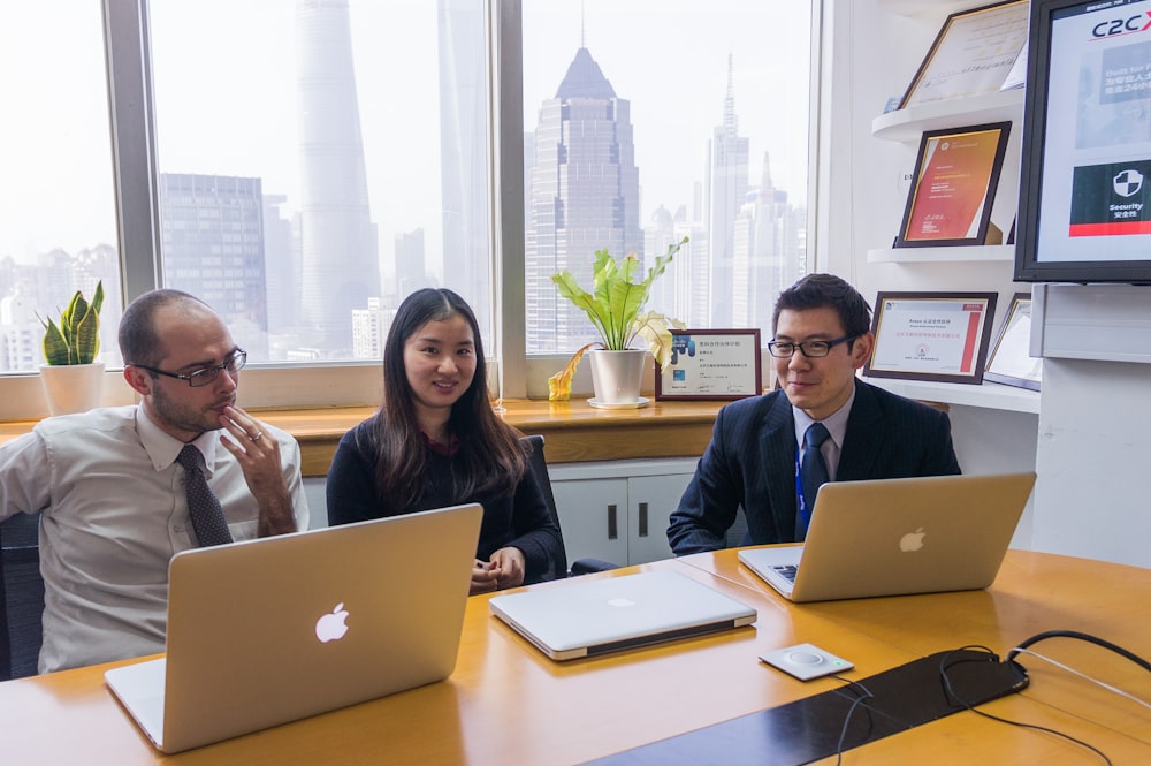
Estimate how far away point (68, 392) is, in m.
2.395
